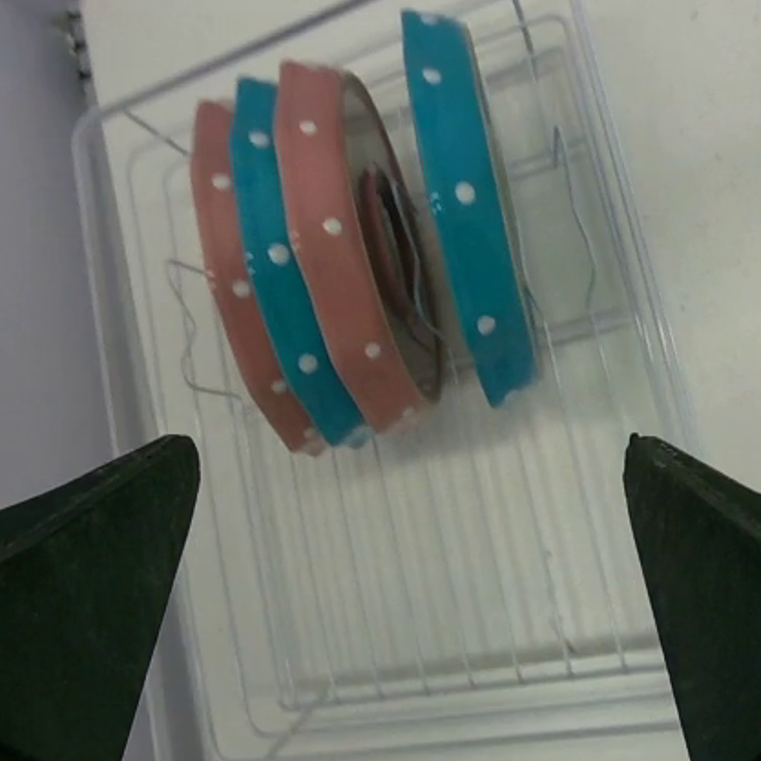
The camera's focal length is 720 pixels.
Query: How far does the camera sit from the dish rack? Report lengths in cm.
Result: about 44.5 centimetres
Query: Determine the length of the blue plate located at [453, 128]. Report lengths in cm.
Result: about 15.6 centimetres
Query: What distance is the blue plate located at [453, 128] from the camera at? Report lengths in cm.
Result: about 25.9 centimetres
